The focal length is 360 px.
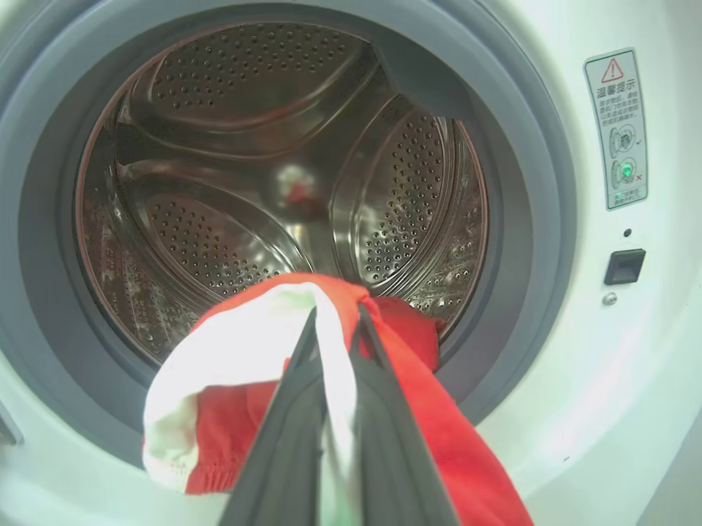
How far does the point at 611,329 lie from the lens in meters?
0.240

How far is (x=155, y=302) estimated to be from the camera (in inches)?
19.29

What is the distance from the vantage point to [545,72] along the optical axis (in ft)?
0.567

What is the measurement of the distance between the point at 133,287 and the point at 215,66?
305 millimetres

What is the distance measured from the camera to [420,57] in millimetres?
179

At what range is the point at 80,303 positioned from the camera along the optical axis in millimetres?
230

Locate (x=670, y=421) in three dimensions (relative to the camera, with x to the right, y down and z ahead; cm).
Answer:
(24.3, 12.1, 26.3)

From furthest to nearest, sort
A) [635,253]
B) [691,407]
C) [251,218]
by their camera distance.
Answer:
[251,218]
[691,407]
[635,253]

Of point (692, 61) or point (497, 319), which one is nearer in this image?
point (692, 61)

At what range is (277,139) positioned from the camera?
0.495 metres

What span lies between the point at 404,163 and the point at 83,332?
0.443m

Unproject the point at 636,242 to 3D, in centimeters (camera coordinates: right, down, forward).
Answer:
(17.1, -1.2, 21.6)

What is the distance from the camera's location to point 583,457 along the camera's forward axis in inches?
10.37

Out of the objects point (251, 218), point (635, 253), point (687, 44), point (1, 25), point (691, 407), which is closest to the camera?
point (1, 25)

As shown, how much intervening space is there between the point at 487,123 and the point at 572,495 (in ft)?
0.997

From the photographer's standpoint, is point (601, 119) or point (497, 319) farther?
point (497, 319)

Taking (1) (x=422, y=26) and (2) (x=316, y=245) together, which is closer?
(1) (x=422, y=26)

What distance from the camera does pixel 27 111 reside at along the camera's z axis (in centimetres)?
14.5

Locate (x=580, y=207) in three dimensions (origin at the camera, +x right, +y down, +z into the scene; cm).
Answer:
(12.9, -3.1, 20.4)

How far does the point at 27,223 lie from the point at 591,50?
0.286m

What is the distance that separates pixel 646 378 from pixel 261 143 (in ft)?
1.572

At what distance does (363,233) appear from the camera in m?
0.566

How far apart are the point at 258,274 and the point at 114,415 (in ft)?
1.186
